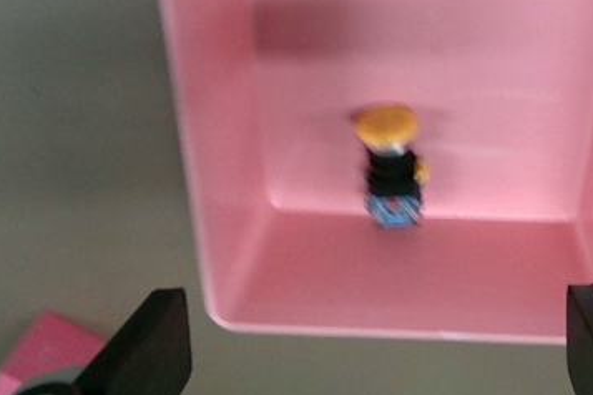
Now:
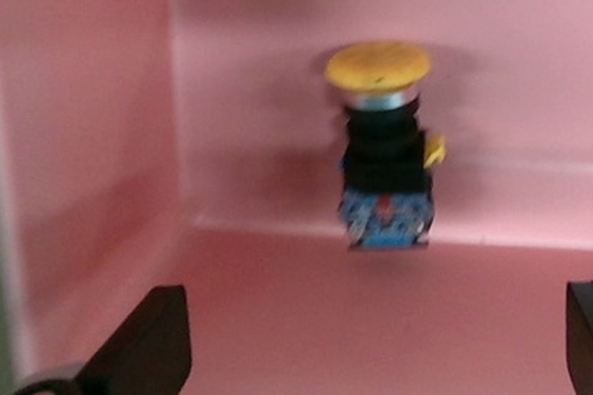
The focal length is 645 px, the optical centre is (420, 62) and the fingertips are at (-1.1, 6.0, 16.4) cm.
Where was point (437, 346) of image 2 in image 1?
[427, 283]
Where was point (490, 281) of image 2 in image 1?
[461, 242]
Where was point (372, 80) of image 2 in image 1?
[382, 138]
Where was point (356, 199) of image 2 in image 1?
[374, 199]
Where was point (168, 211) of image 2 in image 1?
[262, 202]
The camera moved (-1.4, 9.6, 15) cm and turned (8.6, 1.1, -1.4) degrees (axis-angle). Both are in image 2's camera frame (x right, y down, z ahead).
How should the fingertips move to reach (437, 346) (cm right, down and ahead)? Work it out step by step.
In image 1: (427, 283)
Lens distortion: small
Without the rotation = (427, 283) rotated by (-8.6, -1.1, 1.4) degrees = (408, 398)
Disparity in y = 398 - 346 = 52 px
Pixels from centre = 398 - 62 = 336 px
Depth = (focal length * move down - pixels from centre * move ahead) / disparity = (645 * 9.6 - 336 * 15) / 52 = (6192 - 5040) / 52 = 1152 / 52 = 22.2 cm
Right of the camera = (x - centre x) * depth / focal length = (437 - 420) * 22.2 / 645 = 0.6 cm
Down from the camera = (y - centre y) * depth / focal length = (346 - 62) * 22.2 / 645 = 9.8 cm
From the fingertips = (right, down, depth) - fingertips = (0.6, 9.8, 22.2) - (-1.1, 6.0, 16.4) = (1.7, 3.8, 5.8) cm
Between the fingers? no
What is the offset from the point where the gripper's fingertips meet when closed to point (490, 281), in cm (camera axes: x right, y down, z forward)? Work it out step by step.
In image 1: (461, 242)
Lens distortion: small
Without the rotation = (461, 242) rotated by (-8.6, -1.1, 1.4) degrees = (445, 352)
Disparity in y = 352 - 281 = 71 px
Pixels from centre = 352 - 62 = 290 px
Depth = (focal length * move down - pixels from centre * move ahead) / disparity = (645 * 9.6 - 290 * 15) / 71 = (6192 - 4350) / 71 = 1842 / 71 = 25.9 cm
Right of the camera = (x - centre x) * depth / focal length = (490 - 420) * 25.9 / 645 = 2.8 cm
Down from the camera = (y - centre y) * depth / focal length = (281 - 62) * 25.9 / 645 = 8.8 cm
From the fingertips = (right, down, depth) - fingertips = (2.8, 8.8, 25.9) - (-1.1, 6.0, 16.4) = (3.9, 2.8, 9.5) cm
Between the fingers? no
